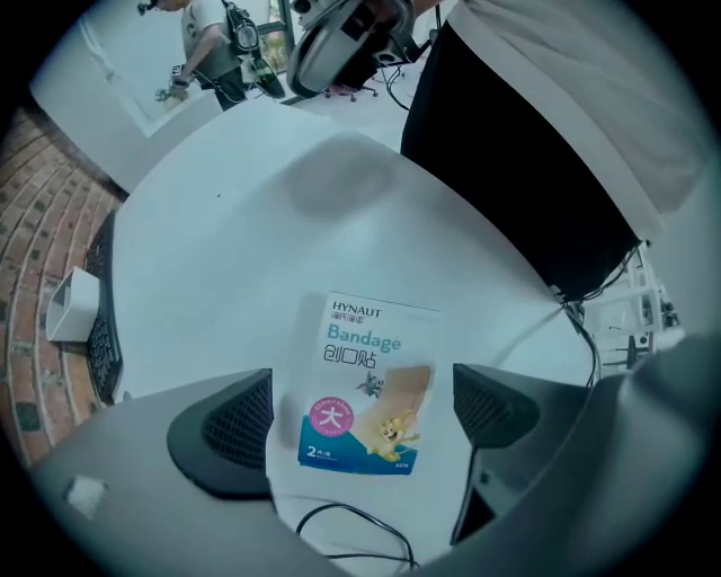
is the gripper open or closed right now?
The gripper is open, with its two jaws spread apart.
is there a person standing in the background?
Yes, at the upper left.
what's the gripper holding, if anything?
The gripper isn't holding anything.
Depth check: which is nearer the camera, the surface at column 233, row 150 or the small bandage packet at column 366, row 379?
The small bandage packet at column 366, row 379 is the nearer one.
